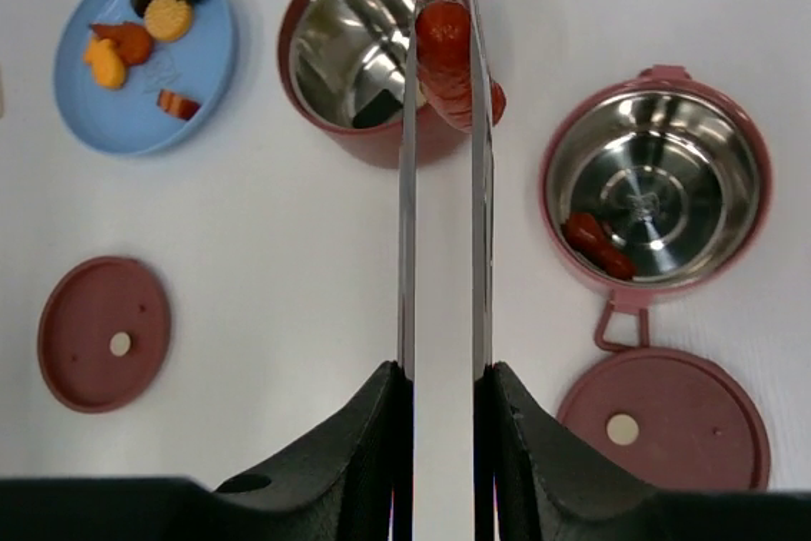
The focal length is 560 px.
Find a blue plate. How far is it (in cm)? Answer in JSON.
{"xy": [122, 123], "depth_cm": 54.3}
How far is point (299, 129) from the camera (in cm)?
49.9
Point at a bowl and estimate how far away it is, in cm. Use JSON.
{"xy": [345, 32], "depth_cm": 43.8}
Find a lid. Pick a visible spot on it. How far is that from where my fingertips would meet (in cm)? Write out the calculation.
Where the fingertips would meet: pixel (443, 370), depth ≈ 14.9 cm
Lid: pixel (106, 318), depth ≈ 51.8 cm
Forward = object depth − fingertip depth = 51.8 − 14.9 = 36.9 cm
Right of the fingertips ≈ -32.4 cm
Down from the fingertips ≈ 0.3 cm
Total distance = √(forward² + right² + down²) = √(36.9² + (-32.4)² + 0.3²) = 49.1 cm
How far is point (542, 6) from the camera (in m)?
0.460
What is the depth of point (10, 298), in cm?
55.2
